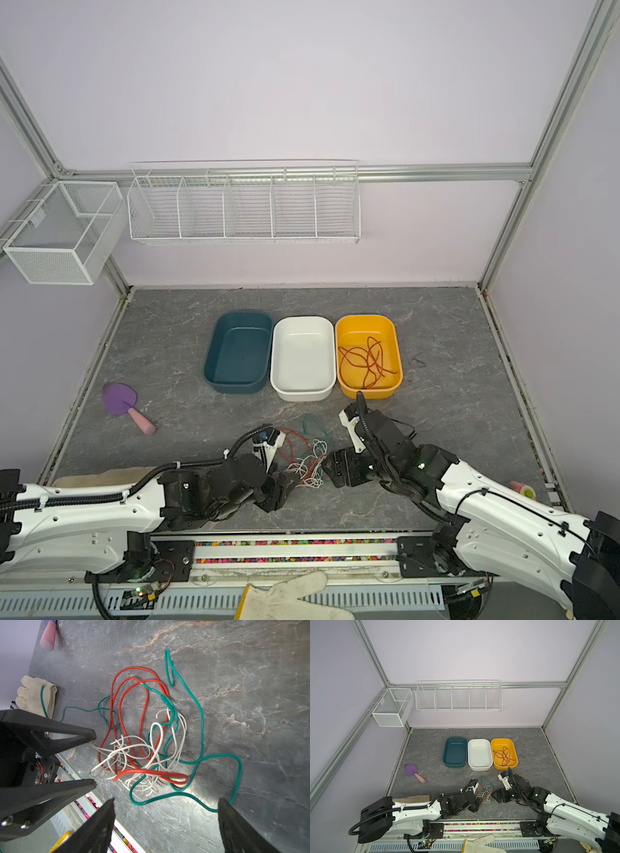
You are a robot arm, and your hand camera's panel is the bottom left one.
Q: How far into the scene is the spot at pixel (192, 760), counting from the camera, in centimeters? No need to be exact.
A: The spot at pixel (192, 760) sits about 16 centimeters away.
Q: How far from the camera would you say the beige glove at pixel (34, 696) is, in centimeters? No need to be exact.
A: About 40 centimeters from the camera.
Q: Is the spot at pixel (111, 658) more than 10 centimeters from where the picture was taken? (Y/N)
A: Y
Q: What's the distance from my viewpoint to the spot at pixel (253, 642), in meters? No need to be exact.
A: Approximately 0.13 meters.
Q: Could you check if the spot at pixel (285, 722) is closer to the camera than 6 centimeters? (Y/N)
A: N
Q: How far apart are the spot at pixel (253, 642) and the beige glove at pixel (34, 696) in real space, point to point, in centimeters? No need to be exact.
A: 53 centimeters
